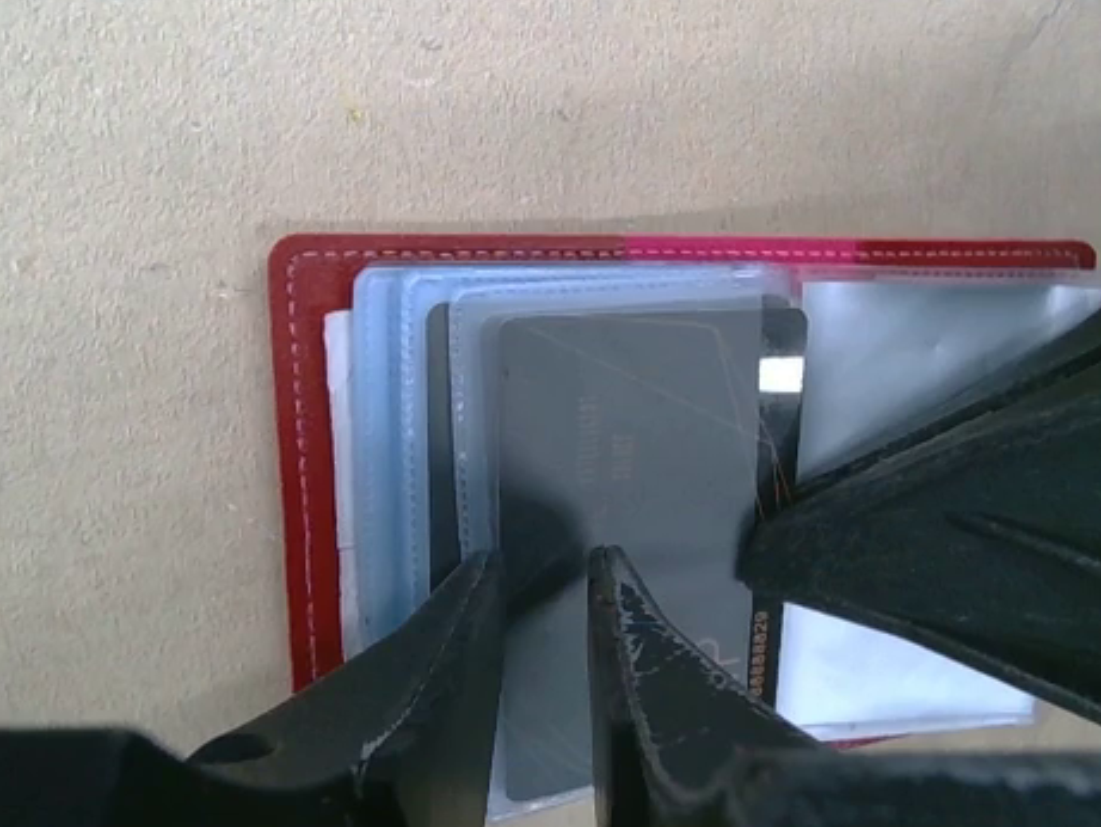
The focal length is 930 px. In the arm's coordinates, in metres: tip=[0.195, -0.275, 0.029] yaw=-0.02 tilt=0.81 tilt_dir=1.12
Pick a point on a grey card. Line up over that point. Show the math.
Grey card: at (619, 426)
Going straight down, the gripper lands at: (530, 559)
Error right in the image ≈ 0.015 m
Error up in the image ≈ 0.021 m
Image right, in the arm's axes = (cos(yaw), sin(yaw)) = (cos(-0.02), sin(-0.02)) = (1.000, -0.020)
Image up, in the arm's axes = (-sin(yaw), cos(yaw)) = (0.020, 1.000)
Move = error right × image right + error up × image up = 0.015 × (1.000, -0.020) + 0.021 × (0.020, 1.000) = (0.015, 0.021) m
New position = tip + move = (0.195, -0.275) + (0.015, 0.021) = (0.210, -0.254) m
Length of the move = √(0.015² + 0.021²) = 0.026 m
Lined up to begin with (within 0.02 m)? 0.026 ≥ 0.02, so no
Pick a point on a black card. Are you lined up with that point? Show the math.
Black card: at (782, 338)
Going straight down, the gripper lands at: (530, 559)
Error right in the image ≈ 0.044 m
Error up in the image ≈ 0.036 m
Image right, in the arm's axes = (cos(yaw), sin(yaw)) = (cos(-0.02), sin(-0.02)) = (1.000, -0.020)
Image up, in the arm's axes = (-sin(yaw), cos(yaw)) = (0.020, 1.000)
Move = error right × image right + error up × image up = 0.044 × (1.000, -0.020) + 0.036 × (0.020, 1.000) = (0.045, 0.035) m
New position = tip + move = (0.195, -0.275) + (0.045, 0.035) = (0.240, -0.240) m
Length of the move = √(0.045² + 0.035²) = 0.057 m
Lined up (within 0.02 m)? 0.057 ≥ 0.02, so no
